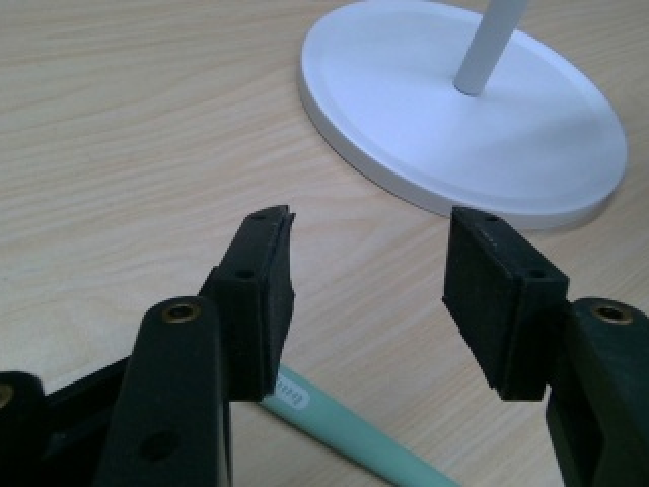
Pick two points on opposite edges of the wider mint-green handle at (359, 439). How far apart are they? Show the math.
Real span ~ 1.2 cm
Opposite edges: (348, 458), (368, 425)
Apparent span = sqrt((368 - 348)**2 + (458 - 425)**2) = 39 px
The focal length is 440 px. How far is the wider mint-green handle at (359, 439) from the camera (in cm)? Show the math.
Distance from the camera = focal length * real span / apparent span = 440 * 1.2 / 39 = 13.5 cm
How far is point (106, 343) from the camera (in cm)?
15.3
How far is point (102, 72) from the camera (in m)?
0.23
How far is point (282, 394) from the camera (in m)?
0.15
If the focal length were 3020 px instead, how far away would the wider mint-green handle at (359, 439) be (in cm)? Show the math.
Distance from the camera = focal length * real span / apparent span = 3020 * 1.2 / 39 = 92.9 cm
